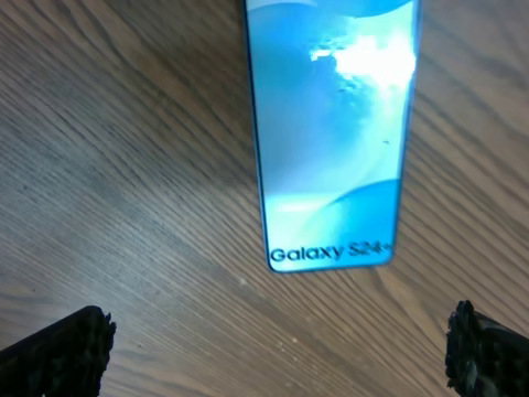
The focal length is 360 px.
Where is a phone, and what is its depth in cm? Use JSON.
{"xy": [334, 47], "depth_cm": 15.5}
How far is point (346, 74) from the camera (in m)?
0.161
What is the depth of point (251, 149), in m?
0.184
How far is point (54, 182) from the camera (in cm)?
18.6
